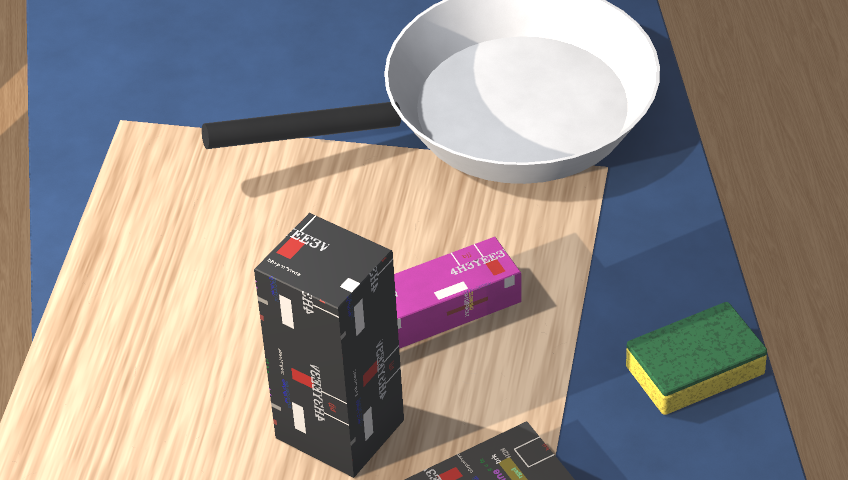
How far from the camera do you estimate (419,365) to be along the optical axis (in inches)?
74.78

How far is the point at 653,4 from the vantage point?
7.229 ft

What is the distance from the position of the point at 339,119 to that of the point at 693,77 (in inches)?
54.90

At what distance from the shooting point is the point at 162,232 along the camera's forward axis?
79.38 inches

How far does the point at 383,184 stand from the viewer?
2.05m

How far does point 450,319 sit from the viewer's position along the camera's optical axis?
6.288 ft

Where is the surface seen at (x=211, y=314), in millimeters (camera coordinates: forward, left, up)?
(1947, 174, -61)

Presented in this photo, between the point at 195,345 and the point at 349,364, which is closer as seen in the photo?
the point at 349,364

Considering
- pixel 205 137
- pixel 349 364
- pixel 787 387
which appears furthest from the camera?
pixel 787 387

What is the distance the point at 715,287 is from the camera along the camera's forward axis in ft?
6.39

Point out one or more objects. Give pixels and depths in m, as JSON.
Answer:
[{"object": "pan", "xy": [497, 89], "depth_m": 2.121}]

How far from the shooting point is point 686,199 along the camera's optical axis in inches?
79.59

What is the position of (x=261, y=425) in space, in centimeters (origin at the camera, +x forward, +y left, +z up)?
(186.2, 12.7, -14.5)

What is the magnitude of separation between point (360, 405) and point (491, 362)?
15.8 centimetres

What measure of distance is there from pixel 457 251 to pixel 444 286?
0.04 metres

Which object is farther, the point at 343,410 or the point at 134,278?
the point at 134,278

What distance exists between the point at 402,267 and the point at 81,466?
32.0 cm

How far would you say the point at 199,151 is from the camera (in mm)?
2085
